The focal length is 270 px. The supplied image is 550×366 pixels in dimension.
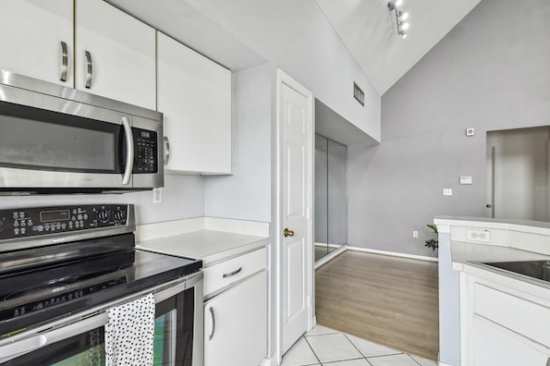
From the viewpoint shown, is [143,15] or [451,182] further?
[451,182]

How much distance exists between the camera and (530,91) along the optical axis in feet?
13.4

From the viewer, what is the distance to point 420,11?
3.56 m

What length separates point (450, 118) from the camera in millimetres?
4612

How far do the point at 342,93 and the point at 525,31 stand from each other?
3269mm

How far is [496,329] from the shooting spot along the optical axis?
4.03 feet

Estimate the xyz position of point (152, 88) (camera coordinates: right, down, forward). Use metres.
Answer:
(-0.66, -0.50, 1.44)

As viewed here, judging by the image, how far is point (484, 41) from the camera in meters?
4.40

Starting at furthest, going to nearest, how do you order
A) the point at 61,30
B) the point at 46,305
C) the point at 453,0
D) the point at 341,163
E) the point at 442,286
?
the point at 341,163 > the point at 453,0 > the point at 442,286 > the point at 61,30 > the point at 46,305

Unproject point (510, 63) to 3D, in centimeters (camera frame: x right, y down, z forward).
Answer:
(356, -181, 422)

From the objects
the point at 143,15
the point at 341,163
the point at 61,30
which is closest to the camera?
the point at 61,30

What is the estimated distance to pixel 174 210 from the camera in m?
1.92

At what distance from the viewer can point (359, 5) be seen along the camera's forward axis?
113 inches

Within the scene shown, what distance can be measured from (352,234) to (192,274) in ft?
15.4

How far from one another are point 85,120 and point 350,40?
312cm

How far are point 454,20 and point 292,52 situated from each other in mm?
3836

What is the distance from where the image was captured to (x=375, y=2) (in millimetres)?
3020

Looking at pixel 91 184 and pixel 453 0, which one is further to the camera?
pixel 453 0

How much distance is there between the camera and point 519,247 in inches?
64.9

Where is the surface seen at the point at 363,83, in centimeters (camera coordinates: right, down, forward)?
(133, -150, 414)

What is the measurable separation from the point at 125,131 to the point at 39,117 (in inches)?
12.3

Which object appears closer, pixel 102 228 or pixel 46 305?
pixel 46 305

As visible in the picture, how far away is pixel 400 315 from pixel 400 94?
3885 mm
